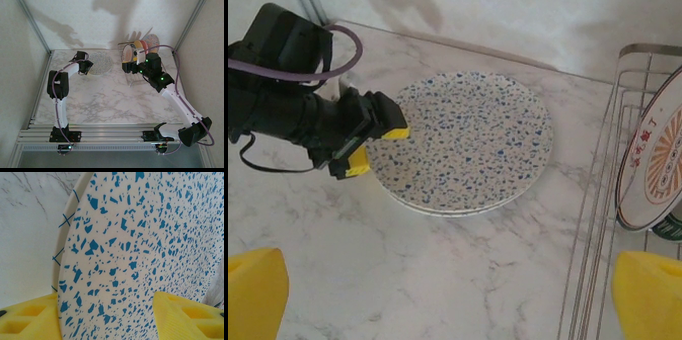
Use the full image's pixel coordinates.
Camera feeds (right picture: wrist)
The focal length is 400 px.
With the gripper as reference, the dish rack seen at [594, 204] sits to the right.
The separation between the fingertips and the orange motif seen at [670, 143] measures 367 mm.
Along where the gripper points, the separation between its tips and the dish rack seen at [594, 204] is 304 mm.
